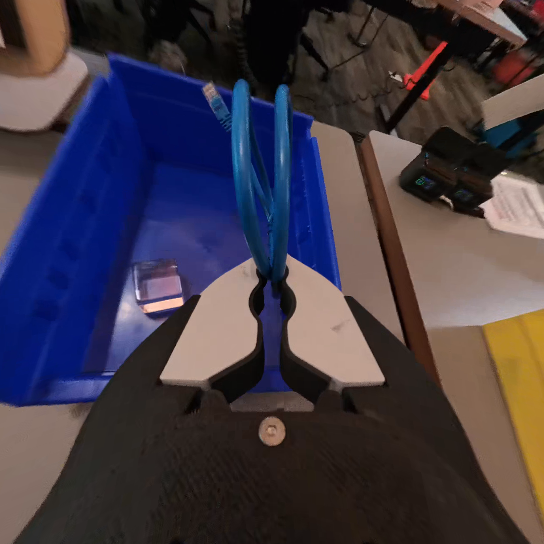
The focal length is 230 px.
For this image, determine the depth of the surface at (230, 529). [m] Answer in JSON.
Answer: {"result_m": 0.038}
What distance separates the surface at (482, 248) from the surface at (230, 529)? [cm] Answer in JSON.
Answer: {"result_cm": 56.6}
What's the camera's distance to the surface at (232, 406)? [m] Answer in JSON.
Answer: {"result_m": 0.219}
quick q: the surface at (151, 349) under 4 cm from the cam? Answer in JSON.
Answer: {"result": false}
